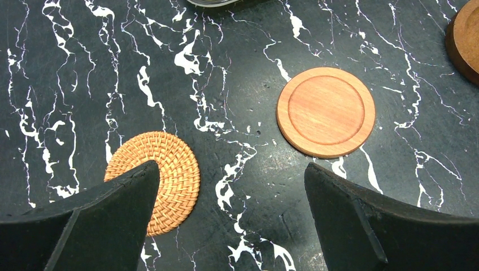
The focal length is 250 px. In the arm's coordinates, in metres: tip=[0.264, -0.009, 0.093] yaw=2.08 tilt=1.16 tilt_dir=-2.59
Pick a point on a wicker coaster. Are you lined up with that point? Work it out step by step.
Wicker coaster: pixel (157, 146)
Going straight down, the gripper lands at: (242, 181)
Gap right in the picture ~ -0.083 m
Gap up in the picture ~ 0.034 m
Picture right, in the arm's axes = (cos(yaw), sin(yaw)) = (cos(2.08), sin(2.08)) = (-0.487, 0.873)
Picture up, in the arm's axes = (-sin(yaw), cos(yaw)) = (-0.873, -0.487)
Move = gap right * picture right + gap up * picture up = -0.083 * (-0.487, 0.873) + 0.034 * (-0.873, -0.487) = (0.011, -0.089) m
Target = tip + move = (0.264, -0.009) + (0.011, -0.089) = (0.275, -0.098) m
Length of the move = sqrt(0.011**2 + (-0.089)**2) = 0.090 m
Lined up (within 0.02 m)? 0.090 >= 0.02, so no
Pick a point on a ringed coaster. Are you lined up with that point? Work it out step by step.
Ringed coaster: pixel (325, 109)
Going straight down, the gripper lands at: (242, 181)
Gap right in the picture ~ 0.079 m
Gap up in the picture ~ 0.064 m
Picture right, in the arm's axes = (cos(yaw), sin(yaw)) = (cos(2.08), sin(2.08)) = (-0.487, 0.873)
Picture up, in the arm's axes = (-sin(yaw), cos(yaw)) = (-0.873, -0.487)
Move = gap right * picture right + gap up * picture up = 0.079 * (-0.487, 0.873) + 0.064 * (-0.873, -0.487) = (-0.094, 0.038) m
Target = tip + move = (0.264, -0.009) + (-0.094, 0.038) = (0.170, 0.029) m
Length of the move = sqrt((-0.094)**2 + 0.038**2) = 0.101 m
Lined up (within 0.02 m)? 0.101 >= 0.02, so no
